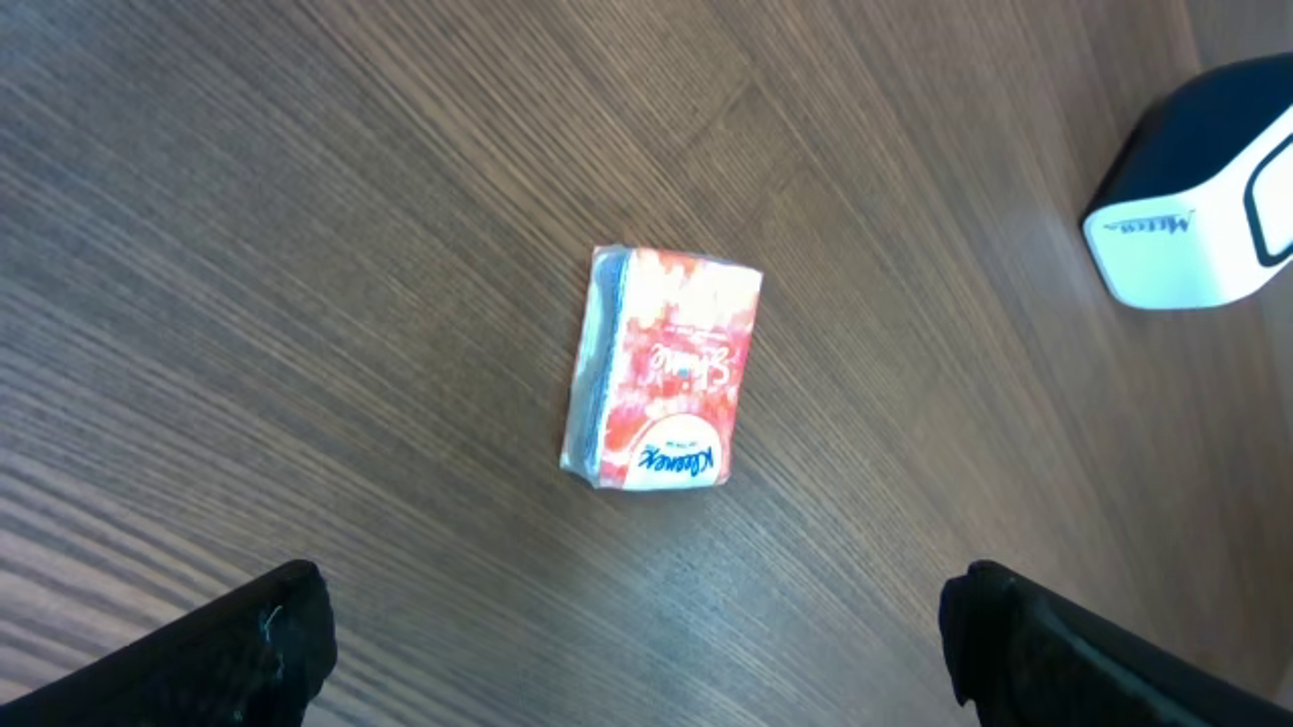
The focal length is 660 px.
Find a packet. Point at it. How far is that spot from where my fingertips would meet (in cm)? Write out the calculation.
Where the fingertips would meet: pixel (642, 597), depth ≈ 9.5 cm
Packet: pixel (671, 305), depth ≈ 19.9 cm
Forward = object depth - fingertip depth = 19.9 - 9.5 = 10.4 cm
Right of the fingertips ≈ 0.8 cm
Down from the fingertips ≈ -5.2 cm
Distance = √(forward² + right² + down²) = √(10.4² + 0.8² + (-5.2)²) = 11.7 cm
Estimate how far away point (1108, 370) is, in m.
0.405
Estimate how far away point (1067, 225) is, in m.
0.354
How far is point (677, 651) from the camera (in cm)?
25.9
